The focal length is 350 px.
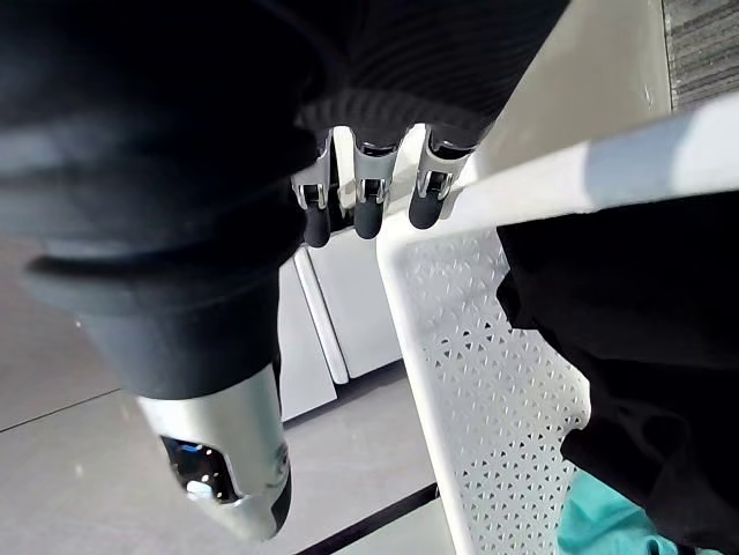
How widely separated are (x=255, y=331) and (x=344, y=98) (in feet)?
0.158

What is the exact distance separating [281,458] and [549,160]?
108mm

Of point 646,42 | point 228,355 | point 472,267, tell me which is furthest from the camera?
point 646,42

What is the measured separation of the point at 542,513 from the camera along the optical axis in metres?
0.281

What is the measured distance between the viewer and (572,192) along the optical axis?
0.093 m

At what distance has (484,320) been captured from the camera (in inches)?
9.80

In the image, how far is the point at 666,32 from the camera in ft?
1.583

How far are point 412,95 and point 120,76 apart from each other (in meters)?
0.051

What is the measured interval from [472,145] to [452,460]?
22.1 cm

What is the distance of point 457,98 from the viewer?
74 mm

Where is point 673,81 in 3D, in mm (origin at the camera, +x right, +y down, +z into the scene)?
(456, -306, 495)

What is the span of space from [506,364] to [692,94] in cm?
53.6

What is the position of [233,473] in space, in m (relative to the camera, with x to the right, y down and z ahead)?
(-0.025, 0.036, 0.069)

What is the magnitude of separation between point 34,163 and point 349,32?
0.046 m

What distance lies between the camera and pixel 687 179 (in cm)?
6.3

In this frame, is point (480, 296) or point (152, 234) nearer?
point (152, 234)

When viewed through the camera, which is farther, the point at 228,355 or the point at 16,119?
the point at 228,355

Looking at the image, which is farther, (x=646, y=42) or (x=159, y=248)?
(x=646, y=42)

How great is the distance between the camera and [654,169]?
2.75 inches

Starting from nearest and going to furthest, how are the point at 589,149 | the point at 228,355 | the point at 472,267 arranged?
the point at 228,355 < the point at 589,149 < the point at 472,267

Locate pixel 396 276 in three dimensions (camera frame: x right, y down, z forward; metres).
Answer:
(0.023, -0.010, 0.222)

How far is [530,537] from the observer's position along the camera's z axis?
279 millimetres

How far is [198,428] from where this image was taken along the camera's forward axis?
0.063 meters
